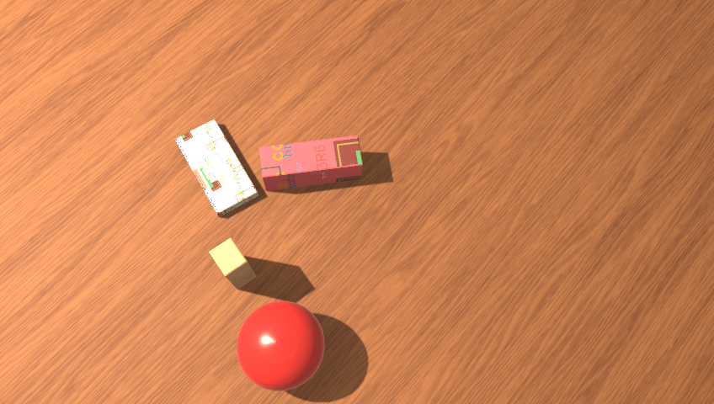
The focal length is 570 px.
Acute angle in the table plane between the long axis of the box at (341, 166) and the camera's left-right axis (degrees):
9
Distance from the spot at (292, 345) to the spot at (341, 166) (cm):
15
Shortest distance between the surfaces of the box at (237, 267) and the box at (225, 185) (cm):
4
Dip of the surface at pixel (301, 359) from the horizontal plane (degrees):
37
